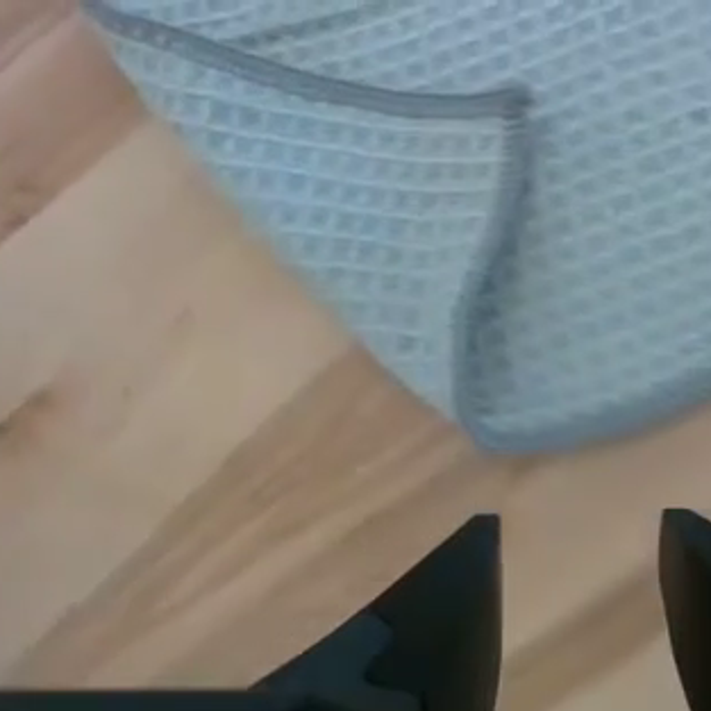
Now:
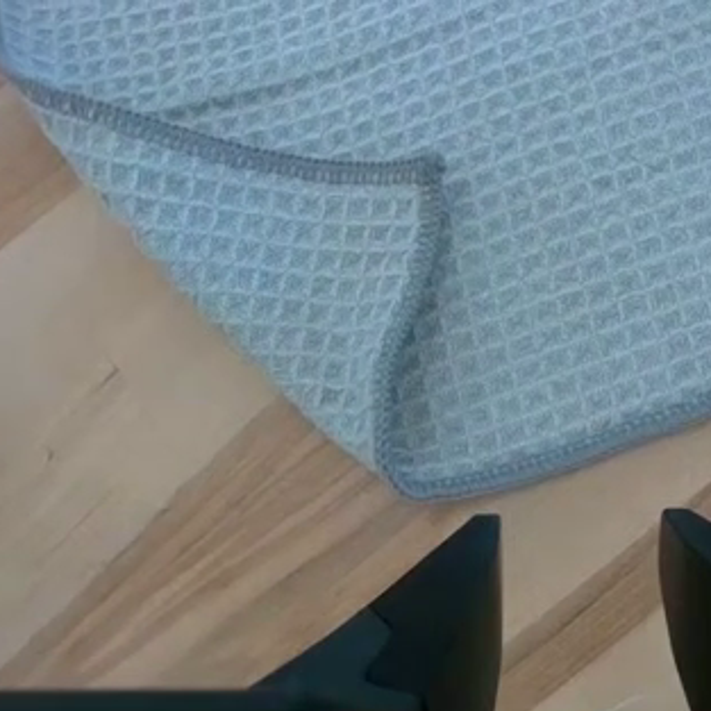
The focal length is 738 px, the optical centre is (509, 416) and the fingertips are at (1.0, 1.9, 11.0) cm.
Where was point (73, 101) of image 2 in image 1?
[144, 26]
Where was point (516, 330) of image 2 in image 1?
[603, 276]
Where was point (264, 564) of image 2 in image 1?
[338, 512]
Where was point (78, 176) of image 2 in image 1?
[149, 107]
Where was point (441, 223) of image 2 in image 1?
[525, 161]
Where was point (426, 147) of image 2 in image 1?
[512, 77]
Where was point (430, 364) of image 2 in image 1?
[511, 311]
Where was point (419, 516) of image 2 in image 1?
[498, 468]
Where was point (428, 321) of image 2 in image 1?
[508, 266]
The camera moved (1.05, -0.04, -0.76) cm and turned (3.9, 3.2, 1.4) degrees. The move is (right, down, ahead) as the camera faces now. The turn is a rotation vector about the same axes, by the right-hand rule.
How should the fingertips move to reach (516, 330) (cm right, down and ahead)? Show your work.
In image 1: (603, 276)
Lens distortion: small
Without the rotation = (603, 276) rotated by (-3.9, -3.2, -1.4) degrees = (558, 326)
Parallax in x = 558 - 516 = 42 px
Pixels from centre = 558 - 509 = 49 px
Depth = (focal length * move right - pixels from centre * move ahead) / parallax = (738 * 1.05 - 49 * (-0.76)) / 42 = (774.9 - (-37.24)) / 42 = 812.14 / 42 = 19.3 cm
Right of the camera = (x - centre x) * depth / focal length = (516 - 509) * 19.3 / 738 = 0.2 cm
Down from the camera = (y - centre y) * depth / focal length = (330 - 416) * 19.3 / 738 = -2.2 cm
Offset = (right, down, depth) - fingertips = (0.2, -2.2, 19.3) - (1.0, 1.9, 11.0) = (-0.8, -4.1, 8.3) cm
Between the fingers? no
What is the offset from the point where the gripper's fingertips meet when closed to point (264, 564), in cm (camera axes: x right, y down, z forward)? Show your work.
In image 1: (338, 512)
Lens distortion: small
Without the rotation = (338, 512) rotated by (-3.9, -3.2, -1.4) degrees = (295, 570)
Parallax in x = 295 - 264 = 31 px
Pixels from centre = 295 - 509 = -214 px
Depth = (focal length * move right - pixels from centre * move ahead) / parallax = (738 * 1.05 - (-214) * (-0.76)) / 31 = (774.9 - 162.64) / 31 = 612.26 / 31 = 19.8 cm
Right of the camera = (x - centre x) * depth / focal length = (264 - 509) * 19.8 / 738 = -6.6 cm
Down from the camera = (y - centre y) * depth / focal length = (564 - 416) * 19.8 / 738 = 4.0 cm
Offset = (right, down, depth) - fingertips = (-6.6, 4.0, 19.8) - (1.0, 1.9, 11.0) = (-7.6, 2.1, 8.8) cm
Between the fingers? no
